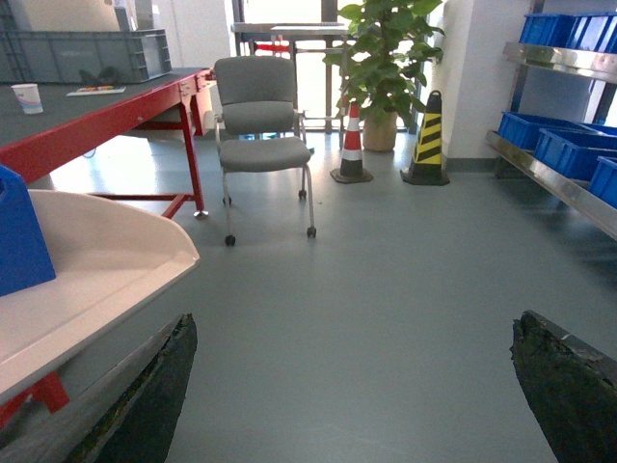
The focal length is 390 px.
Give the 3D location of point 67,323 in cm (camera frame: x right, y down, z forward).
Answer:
(-14.9, 5.1, 23.0)

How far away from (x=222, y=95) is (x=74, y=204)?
2023mm

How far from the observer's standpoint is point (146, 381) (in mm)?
76

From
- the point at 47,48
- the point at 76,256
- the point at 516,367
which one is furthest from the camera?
the point at 47,48

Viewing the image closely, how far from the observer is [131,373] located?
76mm

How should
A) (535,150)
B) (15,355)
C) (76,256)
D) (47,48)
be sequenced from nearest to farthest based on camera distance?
(15,355), (76,256), (47,48), (535,150)

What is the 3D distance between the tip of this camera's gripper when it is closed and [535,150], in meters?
2.596

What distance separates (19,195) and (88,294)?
8.2 centimetres

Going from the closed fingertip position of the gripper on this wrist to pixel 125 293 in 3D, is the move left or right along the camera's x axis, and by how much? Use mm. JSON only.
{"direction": "left", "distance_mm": 136}

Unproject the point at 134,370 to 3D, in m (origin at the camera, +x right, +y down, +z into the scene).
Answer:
(-0.036, 0.026, 0.077)

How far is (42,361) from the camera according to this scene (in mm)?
210

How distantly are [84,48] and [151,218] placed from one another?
6.414ft

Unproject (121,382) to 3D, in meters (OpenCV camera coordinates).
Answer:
(-0.037, 0.028, 0.074)

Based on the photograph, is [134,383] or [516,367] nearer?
[134,383]

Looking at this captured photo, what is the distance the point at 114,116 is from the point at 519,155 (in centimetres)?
222.6

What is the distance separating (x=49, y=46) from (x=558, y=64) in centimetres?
253.7

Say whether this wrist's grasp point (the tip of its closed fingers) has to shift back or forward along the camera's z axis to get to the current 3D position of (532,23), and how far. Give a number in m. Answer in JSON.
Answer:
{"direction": "forward", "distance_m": 2.169}

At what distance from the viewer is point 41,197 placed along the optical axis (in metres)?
0.305

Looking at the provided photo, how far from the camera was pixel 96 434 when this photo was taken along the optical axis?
0.209ft

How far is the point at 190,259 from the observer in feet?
1.008

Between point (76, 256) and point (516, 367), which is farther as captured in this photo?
point (76, 256)

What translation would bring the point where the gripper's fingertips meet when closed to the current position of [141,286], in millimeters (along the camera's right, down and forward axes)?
(-129, 10, 166)

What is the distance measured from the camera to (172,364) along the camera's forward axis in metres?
0.085

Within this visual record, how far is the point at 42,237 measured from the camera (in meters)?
0.279

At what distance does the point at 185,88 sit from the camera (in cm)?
204.8

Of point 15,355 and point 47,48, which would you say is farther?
point 47,48
